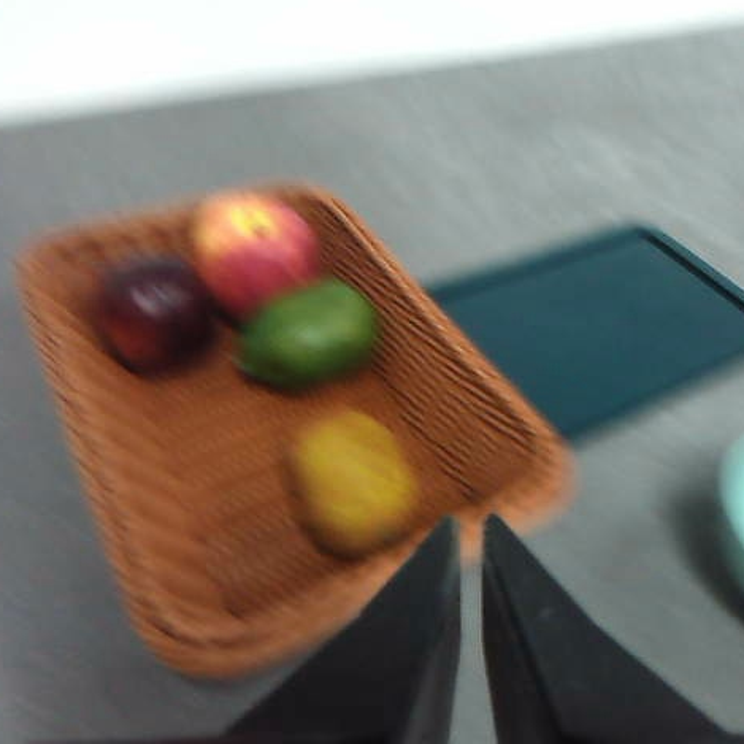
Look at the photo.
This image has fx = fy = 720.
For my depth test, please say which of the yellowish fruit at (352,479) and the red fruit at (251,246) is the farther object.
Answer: It would be the red fruit.
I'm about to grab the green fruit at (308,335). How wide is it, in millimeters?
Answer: Roughly 52 mm.
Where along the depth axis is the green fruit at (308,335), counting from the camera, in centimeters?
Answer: Around 39.5 cm.
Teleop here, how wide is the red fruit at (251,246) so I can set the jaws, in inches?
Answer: roughly 2.7 in
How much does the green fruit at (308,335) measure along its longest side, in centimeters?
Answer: It's 8.0 cm long.
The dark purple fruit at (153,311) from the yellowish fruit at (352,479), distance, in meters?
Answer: My estimate is 0.156 m.
